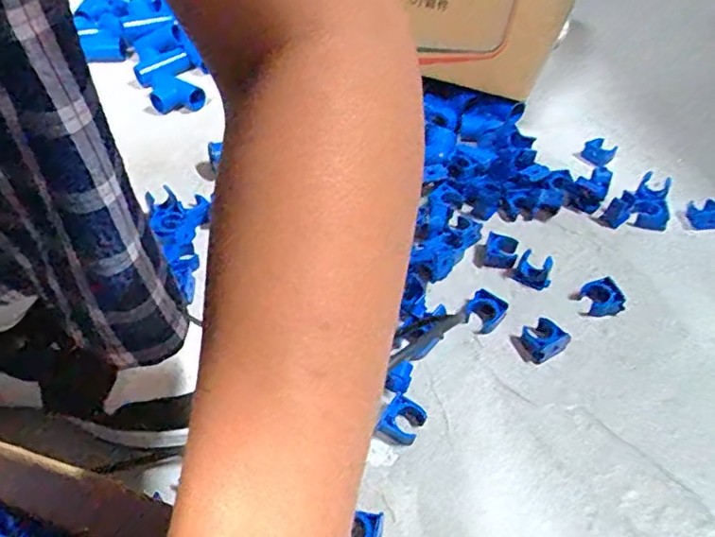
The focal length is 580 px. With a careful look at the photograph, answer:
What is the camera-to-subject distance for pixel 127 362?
0.870 ft

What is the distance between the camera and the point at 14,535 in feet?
1.031

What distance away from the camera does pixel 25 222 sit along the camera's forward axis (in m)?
0.237

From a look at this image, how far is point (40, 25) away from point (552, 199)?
468 mm

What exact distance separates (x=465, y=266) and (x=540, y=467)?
18.2 centimetres

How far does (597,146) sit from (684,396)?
27.0cm

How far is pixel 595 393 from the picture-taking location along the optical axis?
41.4 cm

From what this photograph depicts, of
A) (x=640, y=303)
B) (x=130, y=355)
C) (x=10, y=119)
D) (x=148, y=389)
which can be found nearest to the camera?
(x=10, y=119)

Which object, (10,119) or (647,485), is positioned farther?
(647,485)

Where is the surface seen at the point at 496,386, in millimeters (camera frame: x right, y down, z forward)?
(100, 85, 420)

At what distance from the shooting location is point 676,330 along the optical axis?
0.458m

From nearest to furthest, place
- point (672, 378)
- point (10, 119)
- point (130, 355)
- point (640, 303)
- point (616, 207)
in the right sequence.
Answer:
1. point (10, 119)
2. point (130, 355)
3. point (672, 378)
4. point (640, 303)
5. point (616, 207)

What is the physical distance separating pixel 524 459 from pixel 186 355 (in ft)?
0.748

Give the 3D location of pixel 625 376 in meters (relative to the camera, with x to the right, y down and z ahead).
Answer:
(0.195, 0.079, 0.425)

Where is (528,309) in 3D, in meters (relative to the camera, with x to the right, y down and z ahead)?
(0.133, 0.032, 0.456)

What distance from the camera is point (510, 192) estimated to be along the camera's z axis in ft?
1.751

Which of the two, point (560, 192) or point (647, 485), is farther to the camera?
point (560, 192)

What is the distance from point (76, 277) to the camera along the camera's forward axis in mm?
232

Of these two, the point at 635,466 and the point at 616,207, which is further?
the point at 616,207

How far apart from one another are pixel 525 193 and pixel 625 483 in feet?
0.862

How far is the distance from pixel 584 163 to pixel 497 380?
286 millimetres

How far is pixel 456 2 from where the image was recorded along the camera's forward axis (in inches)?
21.83

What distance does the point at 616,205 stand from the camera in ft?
1.726
